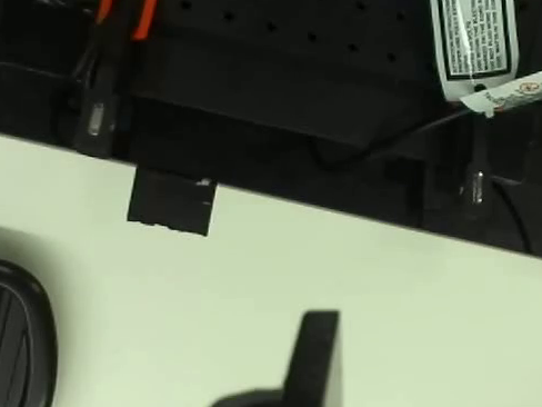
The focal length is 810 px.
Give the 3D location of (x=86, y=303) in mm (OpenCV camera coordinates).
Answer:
(-112, 62, 529)

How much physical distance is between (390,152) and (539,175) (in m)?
0.105

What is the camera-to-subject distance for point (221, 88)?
1.711 ft

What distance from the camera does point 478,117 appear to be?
0.486 meters

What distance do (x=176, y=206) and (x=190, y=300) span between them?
61mm

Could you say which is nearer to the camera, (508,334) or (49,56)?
(49,56)

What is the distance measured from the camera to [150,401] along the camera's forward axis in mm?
535

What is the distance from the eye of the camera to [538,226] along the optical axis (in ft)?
3.861

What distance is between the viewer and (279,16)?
519 mm

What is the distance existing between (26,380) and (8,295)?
54 mm

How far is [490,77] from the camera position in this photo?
0.501 meters

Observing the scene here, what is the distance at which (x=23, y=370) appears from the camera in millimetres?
524

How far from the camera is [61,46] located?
1.682ft

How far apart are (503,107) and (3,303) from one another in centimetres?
32.5

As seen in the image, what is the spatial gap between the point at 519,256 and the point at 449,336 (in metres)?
0.075

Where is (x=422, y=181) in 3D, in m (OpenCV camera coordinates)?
(0.108, -0.016, 0.569)

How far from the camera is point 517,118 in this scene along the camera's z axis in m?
0.525

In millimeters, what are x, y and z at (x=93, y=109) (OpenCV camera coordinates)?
(-95, -51, 471)

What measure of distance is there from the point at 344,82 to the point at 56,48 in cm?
17.4
